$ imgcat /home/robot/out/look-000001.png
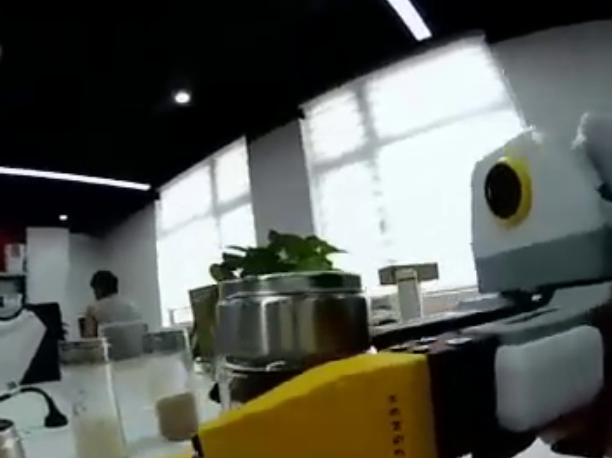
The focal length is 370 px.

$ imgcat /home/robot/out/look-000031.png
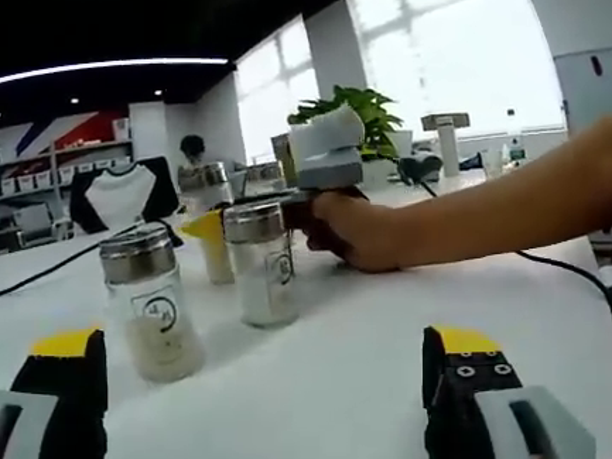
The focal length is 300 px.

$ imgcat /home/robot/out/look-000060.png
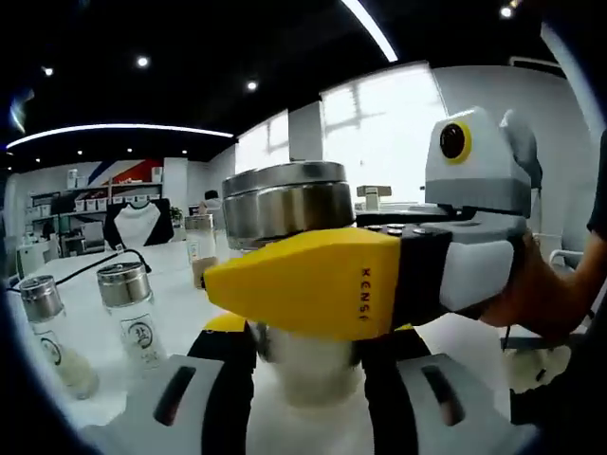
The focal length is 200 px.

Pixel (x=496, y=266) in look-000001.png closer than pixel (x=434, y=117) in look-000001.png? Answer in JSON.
{"value": true}

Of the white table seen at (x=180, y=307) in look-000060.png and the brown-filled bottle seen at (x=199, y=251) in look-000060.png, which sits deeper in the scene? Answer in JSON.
{"value": "brown-filled bottle"}

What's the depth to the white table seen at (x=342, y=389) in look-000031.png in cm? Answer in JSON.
{"value_cm": 14}

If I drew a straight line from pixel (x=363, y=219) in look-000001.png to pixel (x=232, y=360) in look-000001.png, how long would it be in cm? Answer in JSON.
{"value_cm": 265}

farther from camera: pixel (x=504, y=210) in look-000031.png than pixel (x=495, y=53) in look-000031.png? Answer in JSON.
{"value": false}

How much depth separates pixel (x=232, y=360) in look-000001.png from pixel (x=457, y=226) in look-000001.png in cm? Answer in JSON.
{"value_cm": 219}

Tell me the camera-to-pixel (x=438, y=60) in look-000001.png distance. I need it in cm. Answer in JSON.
{"value_cm": 247}

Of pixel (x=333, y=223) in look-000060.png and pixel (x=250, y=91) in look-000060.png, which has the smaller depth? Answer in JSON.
{"value": "pixel (x=333, y=223) in look-000060.png"}

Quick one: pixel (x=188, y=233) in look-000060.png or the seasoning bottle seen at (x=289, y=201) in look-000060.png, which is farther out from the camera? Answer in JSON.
{"value": "pixel (x=188, y=233) in look-000060.png"}

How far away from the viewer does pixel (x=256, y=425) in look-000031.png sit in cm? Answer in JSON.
{"value_cm": 12}

